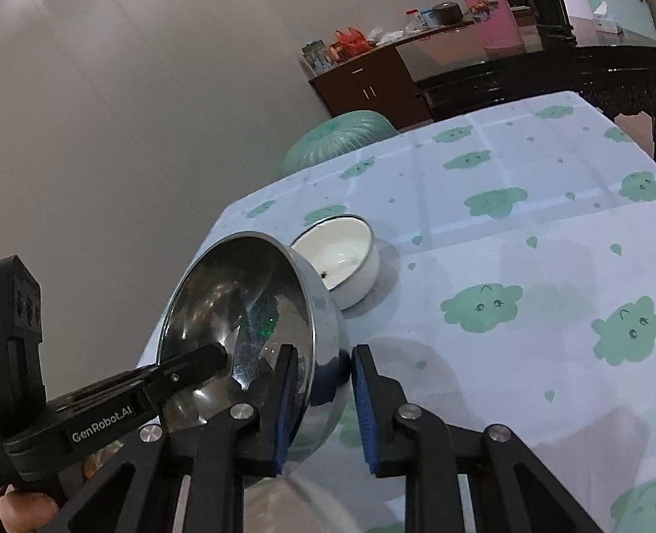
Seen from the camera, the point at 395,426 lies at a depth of 2.9 inches.
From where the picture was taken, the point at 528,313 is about 7.3 inches away.
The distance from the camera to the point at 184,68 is 38.9 inches.
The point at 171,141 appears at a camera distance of 35.5 inches.
